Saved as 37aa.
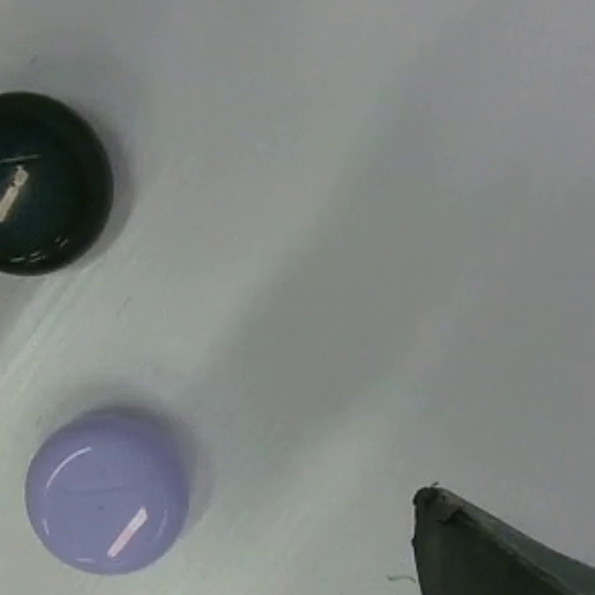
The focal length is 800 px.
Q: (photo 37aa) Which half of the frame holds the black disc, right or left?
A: left
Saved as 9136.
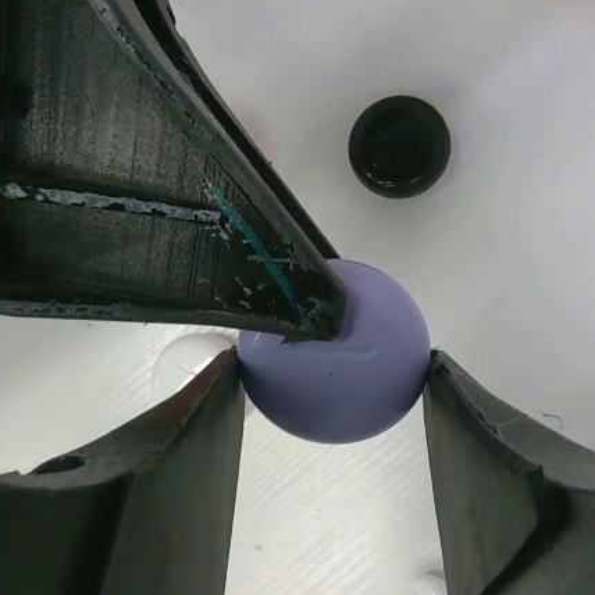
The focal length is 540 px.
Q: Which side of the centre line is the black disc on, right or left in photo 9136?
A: right
